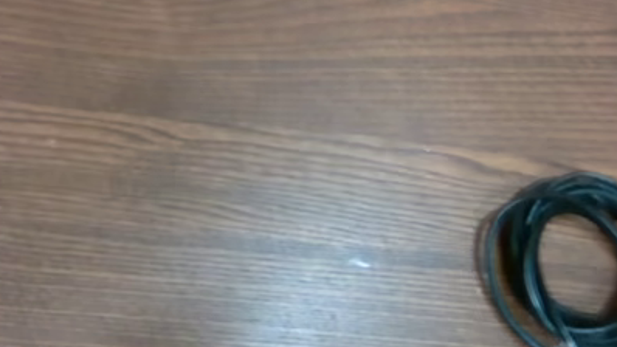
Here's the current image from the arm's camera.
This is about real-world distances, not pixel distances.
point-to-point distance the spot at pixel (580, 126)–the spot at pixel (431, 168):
12 cm.
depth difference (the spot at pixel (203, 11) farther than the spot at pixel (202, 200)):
5 cm.
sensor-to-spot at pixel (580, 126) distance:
36 cm.
